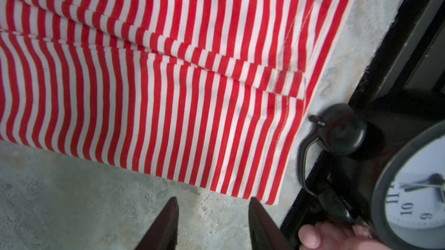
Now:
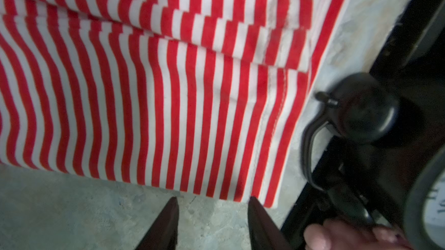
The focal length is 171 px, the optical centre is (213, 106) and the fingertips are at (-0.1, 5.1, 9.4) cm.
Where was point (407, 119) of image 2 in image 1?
[372, 138]
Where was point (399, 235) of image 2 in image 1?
[373, 231]
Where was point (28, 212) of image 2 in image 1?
[65, 200]
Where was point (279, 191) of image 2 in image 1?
[279, 192]
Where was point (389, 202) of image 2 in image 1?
[365, 205]
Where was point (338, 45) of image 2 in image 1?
[325, 82]
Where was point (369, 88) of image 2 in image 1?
[347, 115]
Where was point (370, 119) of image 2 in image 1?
[348, 137]
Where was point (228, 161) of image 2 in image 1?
[241, 164]
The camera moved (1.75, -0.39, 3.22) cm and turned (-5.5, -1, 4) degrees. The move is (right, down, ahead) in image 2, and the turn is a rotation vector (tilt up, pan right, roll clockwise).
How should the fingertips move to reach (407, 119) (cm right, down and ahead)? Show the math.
In image 1: (372, 138)
Lens distortion: small
Without the rotation = (372, 138) rotated by (5.5, 1, -4) degrees = (377, 110)
Disparity in x = 377 − 407 = -30 px
Pixels from centre = 377 − 213 = 164 px
Depth = (focal length × move right − pixels from centre × move ahead) / disparity = (171 × 1.75 − 164 × 3.22) / (-30) = (299.25 − 528.08) / (-30) = -228.83 / (-30) = 7.6 cm
Right of the camera = (x − centre x) × depth / focal length = (407 − 213) × 7.6 / 171 = 8.6 cm
Down from the camera = (y − centre y) × depth / focal length = (119 − 106) × 7.6 / 171 = 0.6 cm
From the fingertips = (right, down, depth) − fingertips = (8.6, 0.6, 7.6) − (-0.1, 5.1, 9.4) = (8.7, -4.5, -1.8) cm
If I closed now, would that point be between the fingertips? no
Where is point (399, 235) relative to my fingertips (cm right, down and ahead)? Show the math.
In image 1: (373, 231)
Lens distortion: small
Without the rotation = (373, 231) rotated by (5.5, 1, -4) degrees = (376, 198)
Disparity in y = 198 − 235 = -37 px
Pixels from centre = 198 − 106 = 92 px
Depth = (focal length × move down − pixels from centre × move ahead) / disparity = (171 × (-0.39) − 92 × 3.22) / (-37) = (-66.69 − 296.24) / (-37) = -362.93 / (-37) = 9.8 cm
Right of the camera ≈ 10.8 cm
Down from the camera ≈ 6.9 cm
From the fingertips = (right, down, depth) − fingertips = (10.8, 6.9, 9.8) − (-0.1, 5.1, 9.4) = (10.9, 1.8, 0.4) cm
If I closed now, would that point be between the fingertips? no
